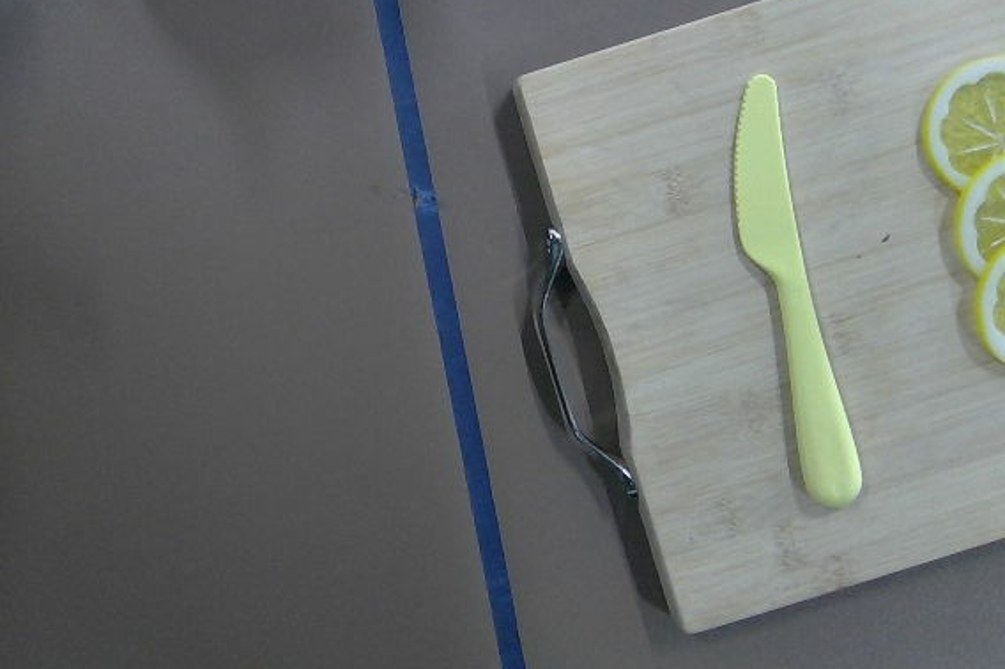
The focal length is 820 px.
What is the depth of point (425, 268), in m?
0.346
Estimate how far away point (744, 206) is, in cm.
33.2
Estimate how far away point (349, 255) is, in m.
0.346
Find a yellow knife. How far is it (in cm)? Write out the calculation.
Location: (763, 200)
Opposite edges: (743, 96), (834, 506)
Size in the image = sqrt((834 - 743)^2 + (506 - 96)^2) = 420 px
True size ≈ 16.9 cm
Depth = focal length * true size / size in the image = 820 * 16.9 / 420 = 33.0 cm
